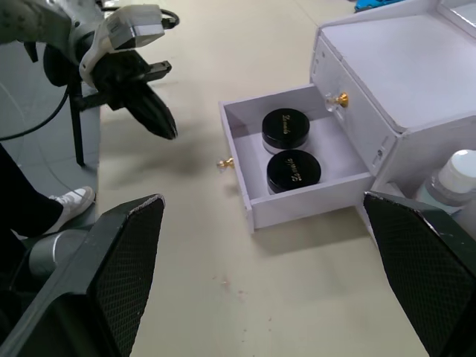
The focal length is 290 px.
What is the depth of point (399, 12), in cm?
30.0
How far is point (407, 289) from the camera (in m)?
0.079
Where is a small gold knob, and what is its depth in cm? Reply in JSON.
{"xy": [224, 163], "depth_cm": 31.0}
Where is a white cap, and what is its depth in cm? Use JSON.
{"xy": [457, 176], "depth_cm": 19.4}
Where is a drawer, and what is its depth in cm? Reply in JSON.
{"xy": [273, 211], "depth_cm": 26.7}
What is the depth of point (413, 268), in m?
0.076
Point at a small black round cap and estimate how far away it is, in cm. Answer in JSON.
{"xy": [293, 169], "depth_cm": 28.7}
